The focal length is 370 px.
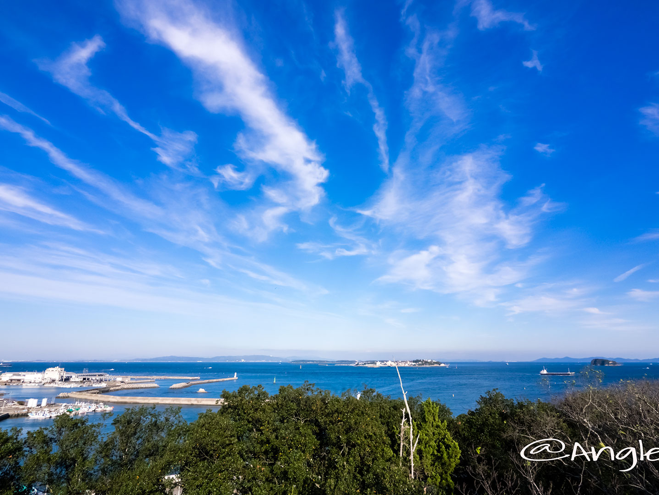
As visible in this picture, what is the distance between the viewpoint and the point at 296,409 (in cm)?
2127

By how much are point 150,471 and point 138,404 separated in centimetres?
7359

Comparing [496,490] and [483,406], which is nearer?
[496,490]

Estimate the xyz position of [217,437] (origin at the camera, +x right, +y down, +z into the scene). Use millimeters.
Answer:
(-5054, 8744, 16986)

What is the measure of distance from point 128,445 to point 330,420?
11.2 m

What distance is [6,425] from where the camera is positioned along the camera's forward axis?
2249 inches

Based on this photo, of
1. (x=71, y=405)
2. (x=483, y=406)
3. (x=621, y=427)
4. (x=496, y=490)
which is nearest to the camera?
(x=621, y=427)

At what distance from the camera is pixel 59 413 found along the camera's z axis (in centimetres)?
6414

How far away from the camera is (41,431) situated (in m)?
17.8

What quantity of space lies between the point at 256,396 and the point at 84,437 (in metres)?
8.66

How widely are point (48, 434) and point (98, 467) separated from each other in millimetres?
4842

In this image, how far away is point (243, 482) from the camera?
15.9 meters

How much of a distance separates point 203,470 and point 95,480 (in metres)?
6.88

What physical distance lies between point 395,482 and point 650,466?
9.20 m

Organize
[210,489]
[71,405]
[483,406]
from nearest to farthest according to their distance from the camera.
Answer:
[210,489] → [483,406] → [71,405]

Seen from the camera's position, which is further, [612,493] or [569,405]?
[569,405]

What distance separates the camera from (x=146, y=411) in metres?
23.3

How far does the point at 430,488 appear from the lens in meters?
18.4

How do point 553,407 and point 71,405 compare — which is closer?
point 553,407

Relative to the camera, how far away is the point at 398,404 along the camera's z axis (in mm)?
26346

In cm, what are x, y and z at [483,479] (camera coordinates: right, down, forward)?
(839, 1276, 2006)

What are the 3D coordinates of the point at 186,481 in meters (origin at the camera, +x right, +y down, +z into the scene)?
(-5.73, 9.53, 15.13)

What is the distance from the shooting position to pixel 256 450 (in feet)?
59.3
